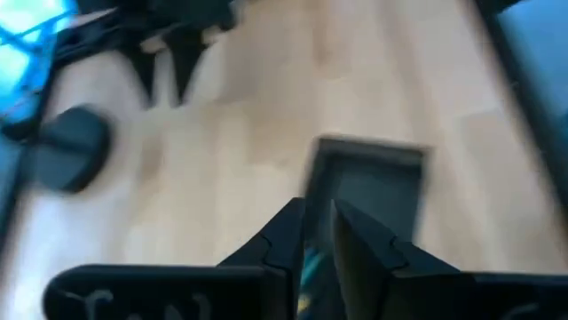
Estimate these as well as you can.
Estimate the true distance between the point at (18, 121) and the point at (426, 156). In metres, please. About 0.688 metres.
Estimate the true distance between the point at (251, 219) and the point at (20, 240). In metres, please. About 0.388 metres.
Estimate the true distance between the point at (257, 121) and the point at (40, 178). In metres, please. About 0.358 metres.
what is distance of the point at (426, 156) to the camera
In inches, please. About 12.3 inches.
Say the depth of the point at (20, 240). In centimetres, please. About 44.3 centimetres.
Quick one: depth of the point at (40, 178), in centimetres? About 44.4 centimetres.
